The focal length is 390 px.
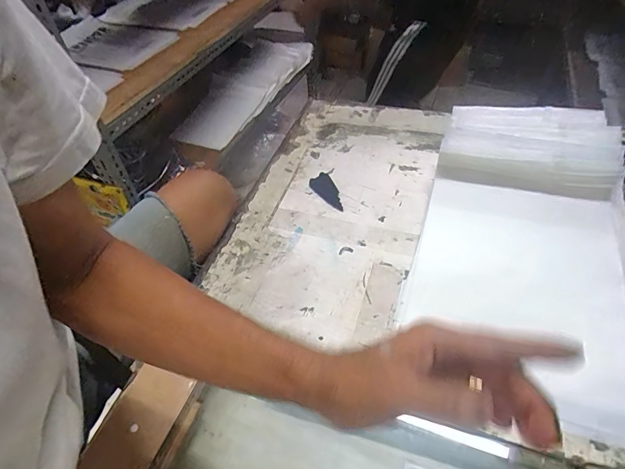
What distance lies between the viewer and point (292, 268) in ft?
1.890

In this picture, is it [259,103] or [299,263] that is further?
[259,103]

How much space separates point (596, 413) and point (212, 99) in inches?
63.15

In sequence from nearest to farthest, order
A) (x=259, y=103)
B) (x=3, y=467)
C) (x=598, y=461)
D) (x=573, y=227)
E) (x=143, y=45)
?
1. (x=3, y=467)
2. (x=598, y=461)
3. (x=573, y=227)
4. (x=143, y=45)
5. (x=259, y=103)

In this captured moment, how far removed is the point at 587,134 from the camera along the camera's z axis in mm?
630

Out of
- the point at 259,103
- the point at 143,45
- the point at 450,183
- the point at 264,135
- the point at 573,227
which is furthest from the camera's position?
the point at 264,135

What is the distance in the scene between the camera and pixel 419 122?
2.662 ft

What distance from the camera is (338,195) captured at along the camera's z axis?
2.205ft

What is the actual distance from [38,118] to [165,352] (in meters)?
0.182

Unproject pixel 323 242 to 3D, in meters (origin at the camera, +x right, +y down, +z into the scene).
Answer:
(0.016, 0.013, 0.607)

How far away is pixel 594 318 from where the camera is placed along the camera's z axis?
0.484m

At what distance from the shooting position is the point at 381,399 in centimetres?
23.1

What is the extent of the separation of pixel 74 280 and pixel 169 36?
4.151ft

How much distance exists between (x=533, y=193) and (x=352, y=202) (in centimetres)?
27.6

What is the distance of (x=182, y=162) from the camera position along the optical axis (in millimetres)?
1358

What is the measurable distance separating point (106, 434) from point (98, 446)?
1.3 centimetres

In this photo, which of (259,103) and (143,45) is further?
(259,103)

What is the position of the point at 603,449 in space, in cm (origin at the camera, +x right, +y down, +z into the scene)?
(28.9, 21.4, 39.1)

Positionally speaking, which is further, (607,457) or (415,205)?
(415,205)

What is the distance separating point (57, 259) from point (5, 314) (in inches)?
2.89

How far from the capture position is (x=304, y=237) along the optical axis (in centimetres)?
61.9

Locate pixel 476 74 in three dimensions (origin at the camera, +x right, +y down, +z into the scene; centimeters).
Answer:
(82.3, -80.6, 198.3)

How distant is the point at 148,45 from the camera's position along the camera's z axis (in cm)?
134.9
